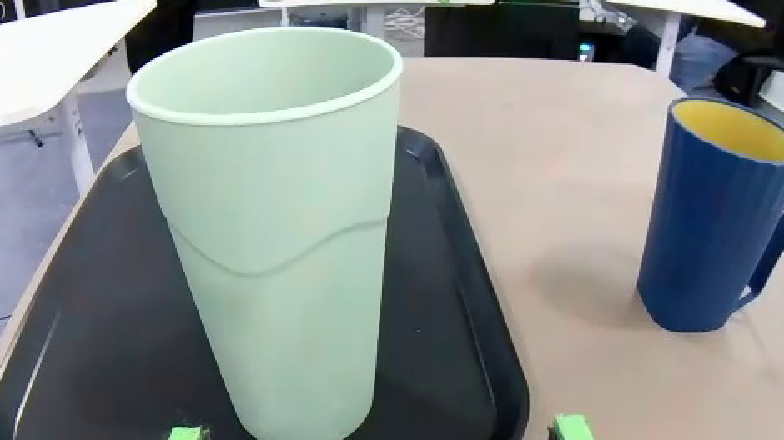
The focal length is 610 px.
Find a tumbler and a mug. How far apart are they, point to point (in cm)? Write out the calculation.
Tumbler: at (276, 227), depth ≈ 17.4 cm
Mug: at (723, 217), depth ≈ 26.1 cm
Offset across the image ≈ 19.8 cm
Depth offset = 26.1 − 17.4 = 8.7 cm
Distance = √(offset across the image² + depth offset²) = √(19.8² + 8.7²) = 21.6 cm
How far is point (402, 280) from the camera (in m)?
0.349
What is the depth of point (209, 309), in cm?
21.0
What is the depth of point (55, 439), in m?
0.255
